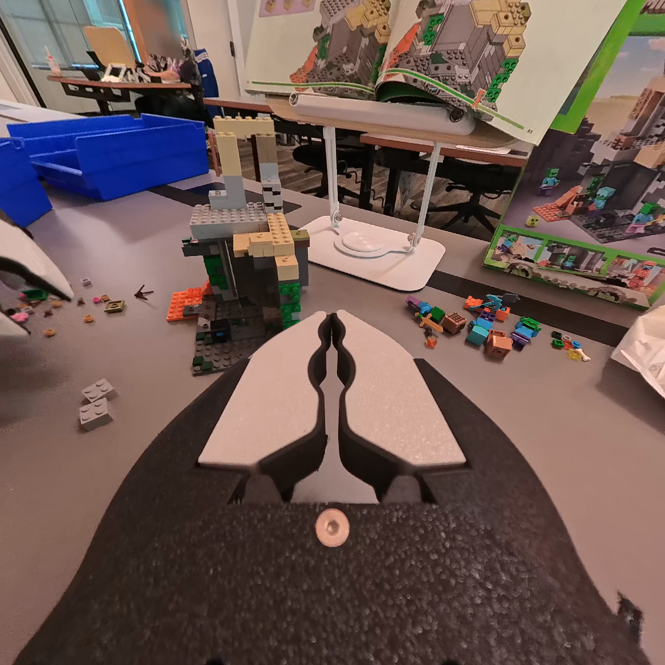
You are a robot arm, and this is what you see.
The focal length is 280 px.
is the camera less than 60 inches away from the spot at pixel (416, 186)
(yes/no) no
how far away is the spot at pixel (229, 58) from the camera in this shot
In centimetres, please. roughly 417.6 centimetres
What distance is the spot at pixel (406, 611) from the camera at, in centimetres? roughly 4.1 centimetres
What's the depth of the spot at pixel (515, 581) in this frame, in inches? roughly 1.7 inches
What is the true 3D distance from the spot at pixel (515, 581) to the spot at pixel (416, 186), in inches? roughly 133.2 inches
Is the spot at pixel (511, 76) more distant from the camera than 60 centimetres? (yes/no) no
